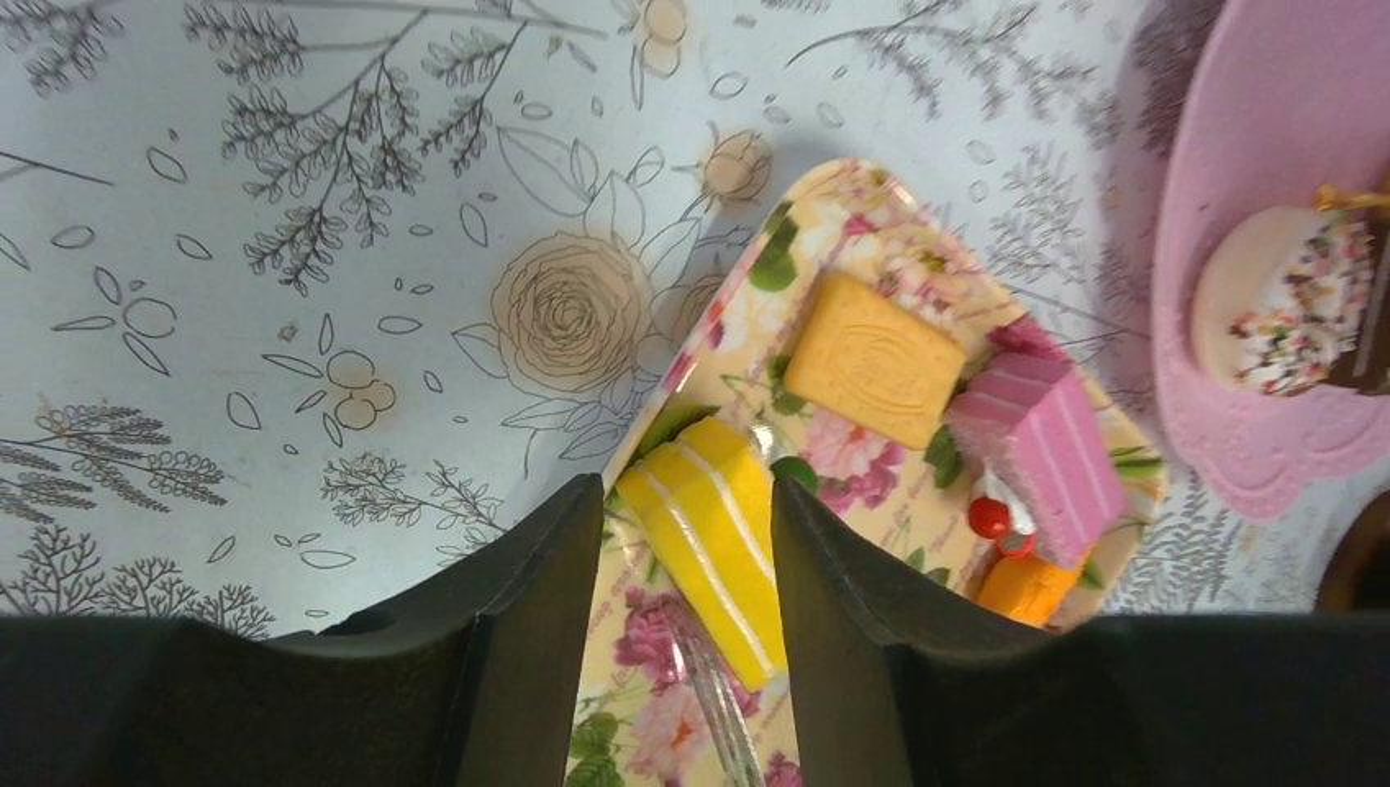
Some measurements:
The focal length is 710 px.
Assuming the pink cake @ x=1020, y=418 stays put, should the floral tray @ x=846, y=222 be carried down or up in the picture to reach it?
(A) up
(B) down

B

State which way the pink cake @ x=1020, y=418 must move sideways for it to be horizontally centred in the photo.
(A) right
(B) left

B

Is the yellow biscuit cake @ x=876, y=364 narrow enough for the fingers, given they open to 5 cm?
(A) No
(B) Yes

B

